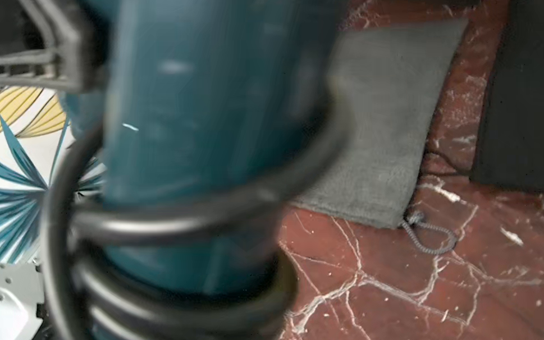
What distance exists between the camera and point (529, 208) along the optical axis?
377mm

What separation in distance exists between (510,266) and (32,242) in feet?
2.26

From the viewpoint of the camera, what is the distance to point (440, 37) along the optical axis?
1.594 feet

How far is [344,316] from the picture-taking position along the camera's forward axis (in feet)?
1.27

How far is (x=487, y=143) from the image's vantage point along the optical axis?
15.88 inches

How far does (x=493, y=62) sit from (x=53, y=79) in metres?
0.45

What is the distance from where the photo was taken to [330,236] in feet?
1.41

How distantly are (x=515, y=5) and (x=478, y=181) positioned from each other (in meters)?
0.19

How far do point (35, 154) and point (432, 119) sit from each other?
1.892 ft

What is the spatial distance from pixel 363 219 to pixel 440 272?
0.07 m

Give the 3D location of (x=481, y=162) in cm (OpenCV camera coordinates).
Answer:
(17.3, -0.8, 39.5)

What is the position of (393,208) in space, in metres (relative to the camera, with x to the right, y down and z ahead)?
(0.105, 0.032, 0.406)

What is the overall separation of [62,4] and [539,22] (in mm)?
473

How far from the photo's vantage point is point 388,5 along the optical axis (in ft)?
1.83

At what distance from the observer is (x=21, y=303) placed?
30.7 centimetres

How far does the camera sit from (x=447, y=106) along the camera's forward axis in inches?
17.77

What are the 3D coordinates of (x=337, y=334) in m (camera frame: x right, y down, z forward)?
(0.051, 0.137, 0.383)

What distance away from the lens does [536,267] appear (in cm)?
35.7
